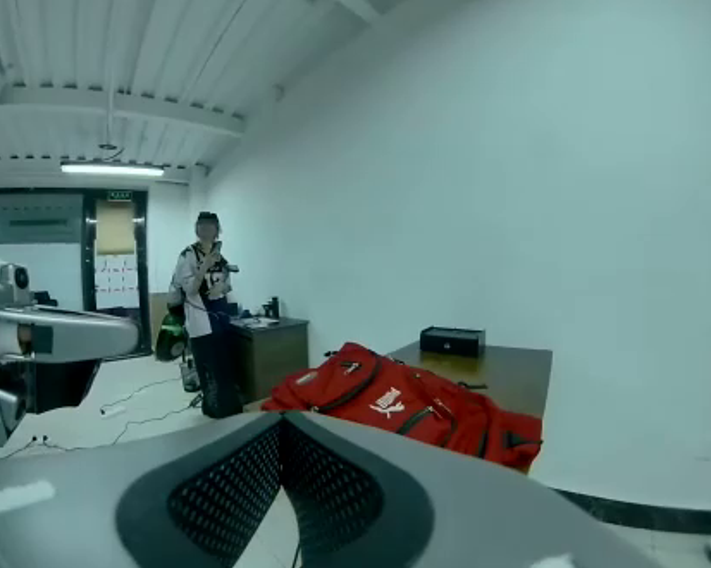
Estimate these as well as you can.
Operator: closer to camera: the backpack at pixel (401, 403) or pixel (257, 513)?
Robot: pixel (257, 513)
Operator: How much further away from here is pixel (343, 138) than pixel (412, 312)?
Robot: 23 cm
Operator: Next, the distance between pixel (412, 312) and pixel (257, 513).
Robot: 134 cm
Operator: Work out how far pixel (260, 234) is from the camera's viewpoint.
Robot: 232 cm
